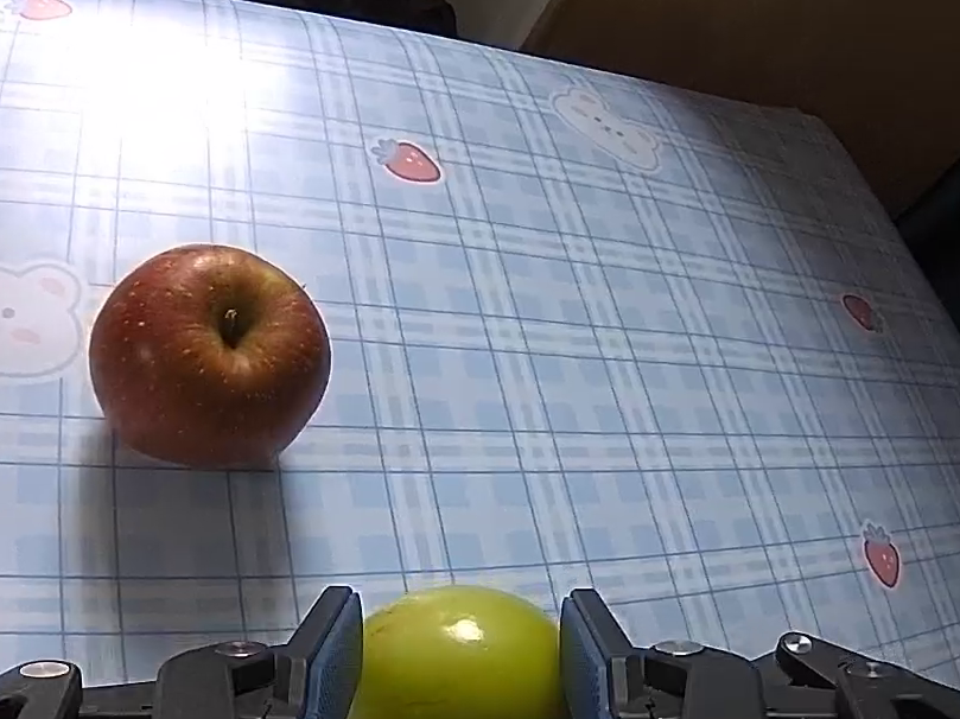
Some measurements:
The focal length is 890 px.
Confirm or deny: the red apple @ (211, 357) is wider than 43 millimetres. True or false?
True

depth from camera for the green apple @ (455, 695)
0.146 metres

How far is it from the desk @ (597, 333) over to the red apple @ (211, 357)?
0.188 metres

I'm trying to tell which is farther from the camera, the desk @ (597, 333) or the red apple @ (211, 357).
The desk

